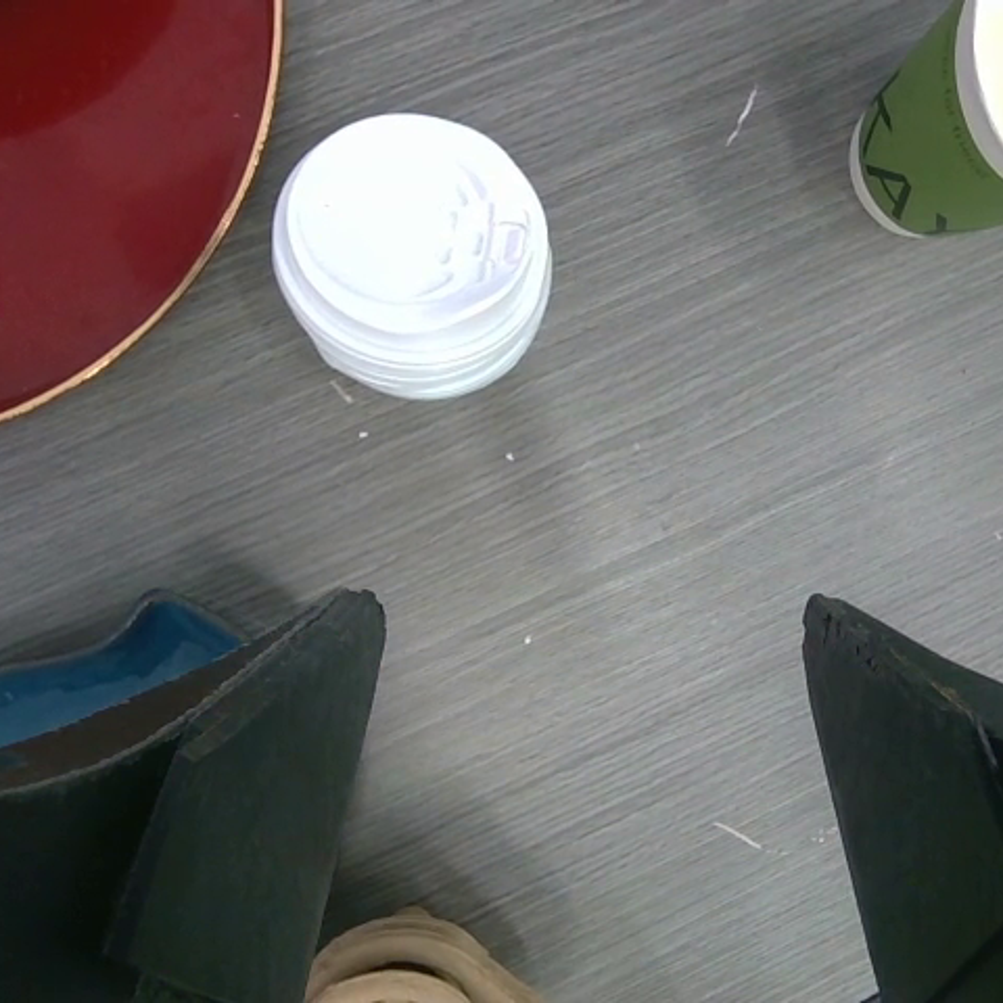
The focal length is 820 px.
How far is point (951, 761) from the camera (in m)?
0.09
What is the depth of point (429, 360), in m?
0.26
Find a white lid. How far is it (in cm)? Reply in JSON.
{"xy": [412, 218], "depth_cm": 26.4}
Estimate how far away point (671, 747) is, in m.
0.34
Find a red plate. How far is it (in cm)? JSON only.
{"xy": [101, 124], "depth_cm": 28.4}
